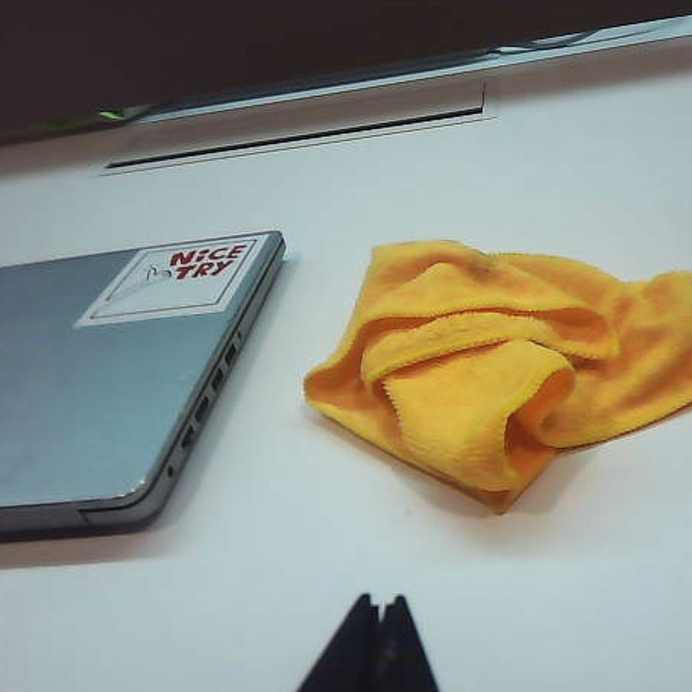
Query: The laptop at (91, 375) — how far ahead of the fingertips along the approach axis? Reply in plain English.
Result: Only counting the approach direction, the laptop at (91, 375) is forward of the fingertip plane by 224mm.
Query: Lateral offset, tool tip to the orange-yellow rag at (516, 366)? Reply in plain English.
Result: Taken left-right from the claw, the orange-yellow rag at (516, 366) is located 32mm right.
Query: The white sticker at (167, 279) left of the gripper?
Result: Yes
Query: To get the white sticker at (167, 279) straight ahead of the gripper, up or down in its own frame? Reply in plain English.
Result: For pointing at the white sticker at (167, 279), the required vertical shift in the gripper frame is down.
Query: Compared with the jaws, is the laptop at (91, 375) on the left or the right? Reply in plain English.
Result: The side of the gripper that the laptop at (91, 375) is on is the left.
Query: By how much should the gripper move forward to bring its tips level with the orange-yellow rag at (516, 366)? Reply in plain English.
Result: The remaining forward travel before the fingers are even with the orange-yellow rag at (516, 366) is 165mm.
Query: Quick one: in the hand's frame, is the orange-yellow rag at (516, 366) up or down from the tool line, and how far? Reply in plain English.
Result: For the arm to point straight at the orange-yellow rag at (516, 366), its up/down shift in the gripper frame is 62mm down.
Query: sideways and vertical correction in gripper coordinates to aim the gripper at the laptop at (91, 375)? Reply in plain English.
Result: To center the laptop at (91, 375) on the tool axis, the gripper moves 174mm left and 107mm down.
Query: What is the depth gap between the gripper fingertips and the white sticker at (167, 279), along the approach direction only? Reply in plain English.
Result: The approach-axis offset between the TCP and the white sticker at (167, 279) is 316mm.
